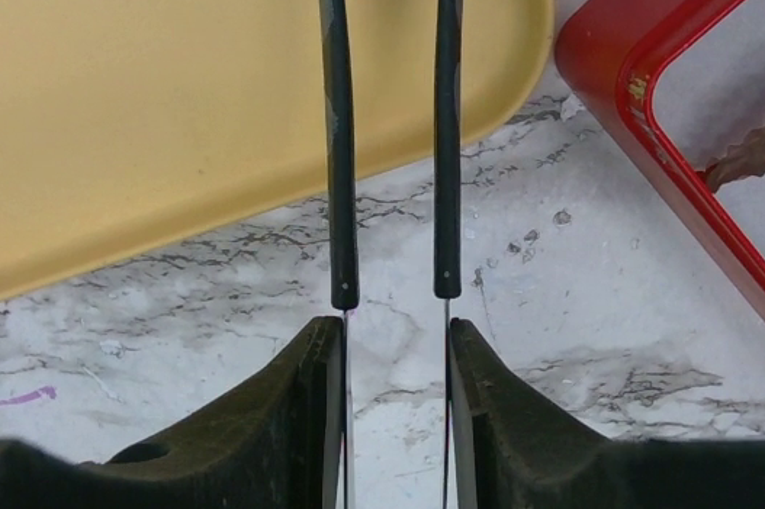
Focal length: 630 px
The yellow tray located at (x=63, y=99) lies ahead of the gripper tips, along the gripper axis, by 7.1 cm.
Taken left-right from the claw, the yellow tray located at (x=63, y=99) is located 9.9 cm to the left.
